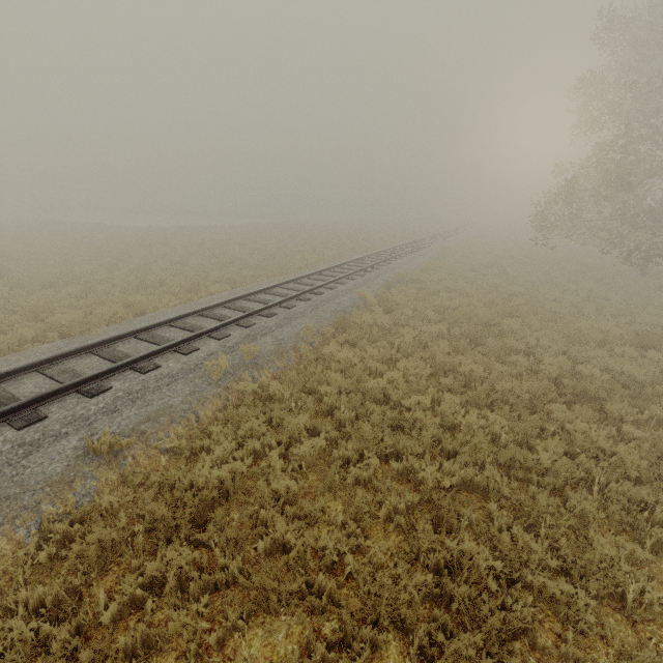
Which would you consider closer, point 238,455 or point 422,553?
point 422,553

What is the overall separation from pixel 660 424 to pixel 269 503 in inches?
329

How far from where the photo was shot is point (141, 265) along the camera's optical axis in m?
17.7

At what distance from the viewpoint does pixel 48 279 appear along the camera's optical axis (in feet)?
47.5

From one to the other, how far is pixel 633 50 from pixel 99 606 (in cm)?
2964

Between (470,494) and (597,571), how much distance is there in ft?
5.43

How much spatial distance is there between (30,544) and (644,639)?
6885mm

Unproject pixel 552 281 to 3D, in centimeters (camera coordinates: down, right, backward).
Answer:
(-281, 1235, -1852)

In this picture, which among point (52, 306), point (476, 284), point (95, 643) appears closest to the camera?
point (95, 643)

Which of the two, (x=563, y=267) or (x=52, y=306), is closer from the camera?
(x=52, y=306)

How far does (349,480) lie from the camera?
528 cm

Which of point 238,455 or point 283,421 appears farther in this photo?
point 283,421

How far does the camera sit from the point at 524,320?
40.3ft

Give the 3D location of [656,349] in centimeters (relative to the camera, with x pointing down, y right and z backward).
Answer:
(58, 1042, -1063)

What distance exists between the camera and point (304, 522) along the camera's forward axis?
4.40m

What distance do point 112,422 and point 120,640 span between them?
3.53 metres

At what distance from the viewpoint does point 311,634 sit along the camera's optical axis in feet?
10.9

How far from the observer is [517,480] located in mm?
5609

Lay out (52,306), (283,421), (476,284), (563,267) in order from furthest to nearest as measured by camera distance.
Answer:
(563,267) > (476,284) > (52,306) > (283,421)

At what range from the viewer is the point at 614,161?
1714 cm

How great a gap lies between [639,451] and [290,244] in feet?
84.7

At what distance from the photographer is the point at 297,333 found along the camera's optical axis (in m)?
10.0

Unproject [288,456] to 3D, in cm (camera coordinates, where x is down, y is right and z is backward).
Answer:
(226, -78, -599)
